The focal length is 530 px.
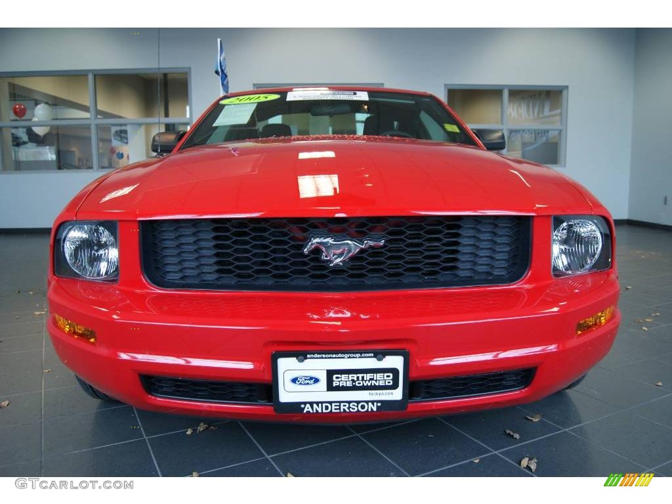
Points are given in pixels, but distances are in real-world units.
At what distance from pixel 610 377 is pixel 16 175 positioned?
9112 mm

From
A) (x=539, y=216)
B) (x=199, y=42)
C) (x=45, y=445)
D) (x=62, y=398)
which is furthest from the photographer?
(x=199, y=42)

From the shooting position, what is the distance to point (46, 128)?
8.75 meters

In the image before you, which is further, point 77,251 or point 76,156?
point 76,156

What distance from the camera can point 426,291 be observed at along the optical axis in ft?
4.72

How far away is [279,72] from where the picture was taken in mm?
8562

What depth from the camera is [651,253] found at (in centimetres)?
629

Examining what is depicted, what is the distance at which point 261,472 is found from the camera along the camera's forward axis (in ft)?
5.27

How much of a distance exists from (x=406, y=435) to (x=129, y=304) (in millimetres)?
1012

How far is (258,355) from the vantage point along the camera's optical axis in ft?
4.41

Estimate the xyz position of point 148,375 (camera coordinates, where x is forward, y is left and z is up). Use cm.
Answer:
(145, 51, -34)

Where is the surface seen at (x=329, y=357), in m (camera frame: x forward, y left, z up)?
(1.35, 0.02, -0.27)

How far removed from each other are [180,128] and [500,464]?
8418mm

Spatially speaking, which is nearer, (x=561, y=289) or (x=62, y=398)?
(x=561, y=289)

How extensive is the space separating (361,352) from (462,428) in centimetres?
75

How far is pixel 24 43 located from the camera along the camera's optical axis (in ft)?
27.8

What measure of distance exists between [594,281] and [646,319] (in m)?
2.21

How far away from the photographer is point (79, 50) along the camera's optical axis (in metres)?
8.51

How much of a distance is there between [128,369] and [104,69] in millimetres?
8480

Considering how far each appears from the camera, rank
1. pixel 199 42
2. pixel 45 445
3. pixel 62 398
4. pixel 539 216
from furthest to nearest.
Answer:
pixel 199 42 > pixel 62 398 > pixel 45 445 > pixel 539 216

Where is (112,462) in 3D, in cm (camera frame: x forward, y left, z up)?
(169, 72, -67)

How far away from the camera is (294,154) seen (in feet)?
5.88

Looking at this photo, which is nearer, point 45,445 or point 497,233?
point 497,233
